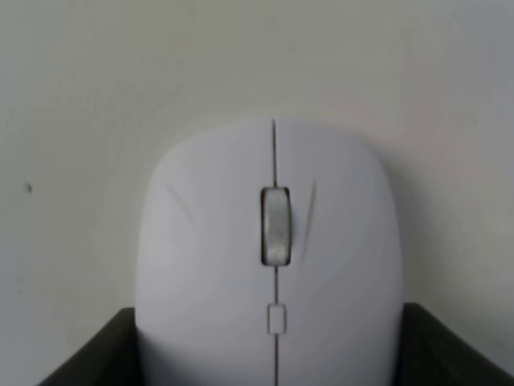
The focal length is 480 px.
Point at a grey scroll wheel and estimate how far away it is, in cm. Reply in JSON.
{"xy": [275, 197], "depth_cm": 10.3}
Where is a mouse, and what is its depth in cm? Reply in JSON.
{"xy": [268, 269], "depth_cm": 10.0}
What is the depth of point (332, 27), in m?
0.12
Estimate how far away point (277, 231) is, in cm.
10.1
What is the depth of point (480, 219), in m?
0.14
